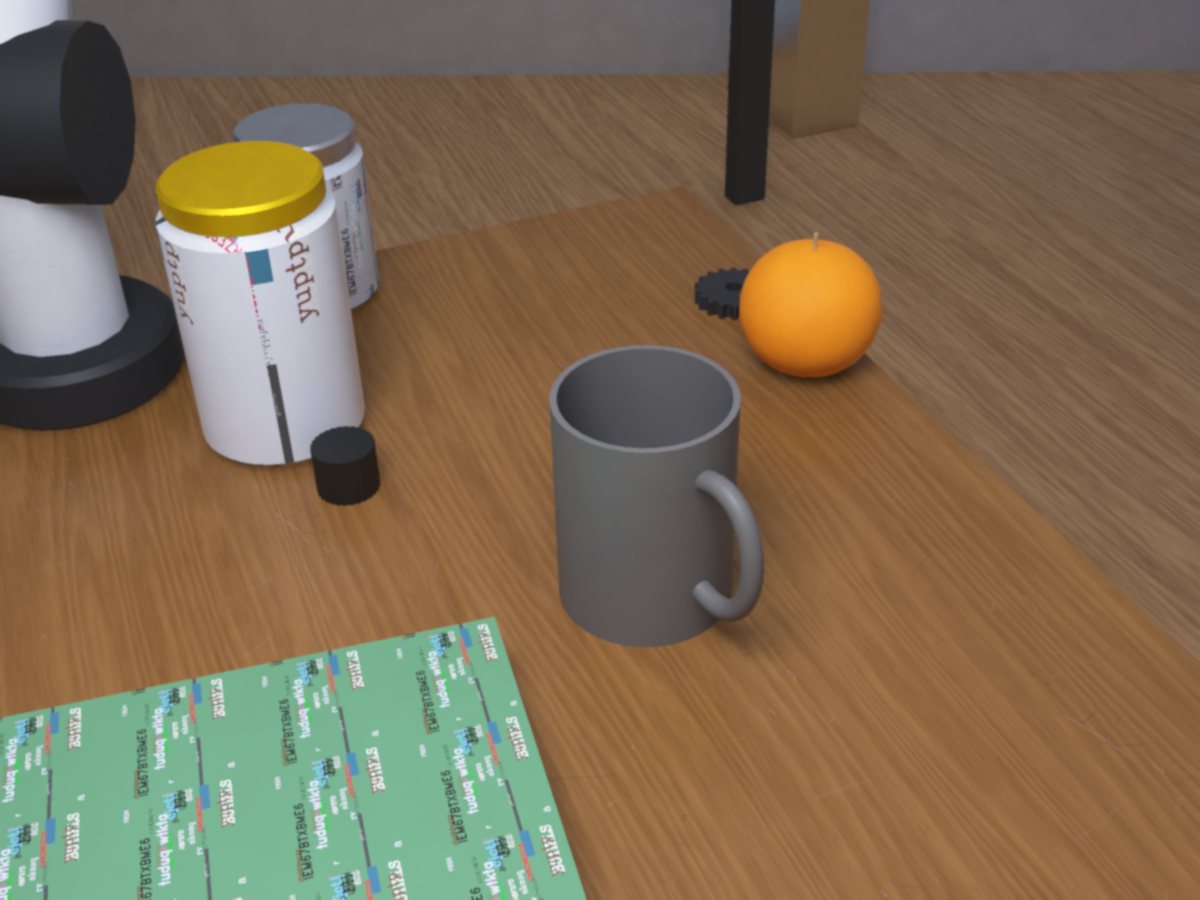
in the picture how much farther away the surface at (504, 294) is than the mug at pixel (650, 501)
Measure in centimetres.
By about 30.7 centimeters.
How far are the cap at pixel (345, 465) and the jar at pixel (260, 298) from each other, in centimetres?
It comes to 9.2 centimeters.
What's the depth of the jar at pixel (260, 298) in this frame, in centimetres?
I'd estimate 69.7 centimeters.
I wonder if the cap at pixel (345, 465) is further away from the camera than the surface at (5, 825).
yes
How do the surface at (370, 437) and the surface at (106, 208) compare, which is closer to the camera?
The surface at (370, 437) is closer.
